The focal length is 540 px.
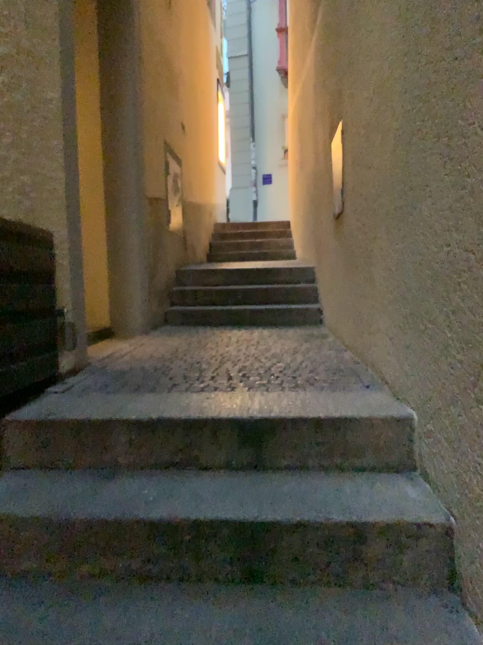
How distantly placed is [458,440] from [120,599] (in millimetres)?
922

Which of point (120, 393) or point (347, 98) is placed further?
point (347, 98)

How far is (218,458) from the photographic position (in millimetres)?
1673

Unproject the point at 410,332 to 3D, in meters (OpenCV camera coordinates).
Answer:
(0.53, 0.05, 1.69)

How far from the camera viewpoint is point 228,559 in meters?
1.36

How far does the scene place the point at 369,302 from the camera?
2381mm

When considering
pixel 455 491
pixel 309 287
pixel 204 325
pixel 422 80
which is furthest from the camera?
pixel 309 287

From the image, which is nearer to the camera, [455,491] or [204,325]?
[455,491]

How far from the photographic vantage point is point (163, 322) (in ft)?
15.0

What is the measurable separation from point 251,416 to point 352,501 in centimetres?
41

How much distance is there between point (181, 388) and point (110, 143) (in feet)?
8.34

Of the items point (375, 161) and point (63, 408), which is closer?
point (63, 408)

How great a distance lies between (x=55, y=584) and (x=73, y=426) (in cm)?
49

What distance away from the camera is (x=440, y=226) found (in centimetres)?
140

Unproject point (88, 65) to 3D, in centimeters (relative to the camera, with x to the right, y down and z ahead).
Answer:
(-112, -183, 396)

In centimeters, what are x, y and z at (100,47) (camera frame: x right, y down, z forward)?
(-104, -199, 402)

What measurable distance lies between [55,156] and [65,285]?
0.54 meters

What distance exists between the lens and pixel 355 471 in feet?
5.32

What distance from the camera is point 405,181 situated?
5.69 feet

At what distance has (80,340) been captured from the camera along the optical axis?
241 centimetres

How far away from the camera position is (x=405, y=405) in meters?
1.75

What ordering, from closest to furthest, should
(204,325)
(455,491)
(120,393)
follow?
(455,491) → (120,393) → (204,325)

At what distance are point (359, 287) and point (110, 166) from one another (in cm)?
230
